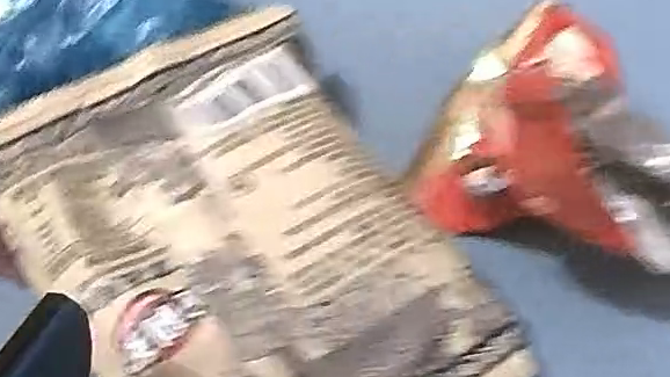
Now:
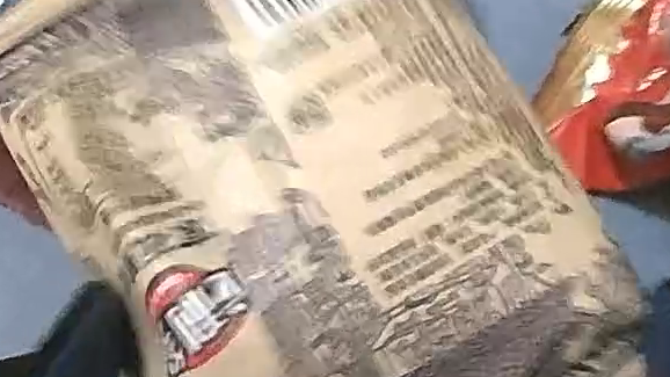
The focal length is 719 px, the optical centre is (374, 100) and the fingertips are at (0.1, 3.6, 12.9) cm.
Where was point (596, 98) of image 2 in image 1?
[467, 154]
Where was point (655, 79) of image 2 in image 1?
[505, 135]
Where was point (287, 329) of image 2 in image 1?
[235, 324]
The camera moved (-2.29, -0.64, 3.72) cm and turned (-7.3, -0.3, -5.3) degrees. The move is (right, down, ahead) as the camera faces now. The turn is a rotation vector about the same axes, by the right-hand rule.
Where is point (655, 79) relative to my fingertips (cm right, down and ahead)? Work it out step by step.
In image 1: (505, 135)
Lens distortion: too large to triangulate
Depth by eye ≈ 13.7 cm
Right of the camera ≈ 5.7 cm
Down from the camera ≈ -0.4 cm
Offset = (right, down, depth) - fingertips = (5.7, -0.4, 13.7) - (0.1, 3.6, 12.9) = (5.6, -4.0, 0.8) cm
Would the fingertips close on that exact spot? no
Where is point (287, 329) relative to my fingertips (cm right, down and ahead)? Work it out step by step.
In image 1: (235, 324)
Lens distortion: too large to triangulate
Depth by eye ≈ 10.3 cm
Right of the camera = (x - centre x) · depth / focal length = (287 - 374) · 10.3 / 719 = -1.2 cm
Down from the camera = (y - centre y) · depth / focal length = (329 - 100) · 10.3 / 719 = 3.3 cm
Offset = (right, down, depth) - fingertips = (-1.2, 3.3, 10.3) - (0.1, 3.6, 12.9) = (-1.3, -0.3, -2.6) cm
Would the fingertips close on that exact spot? yes
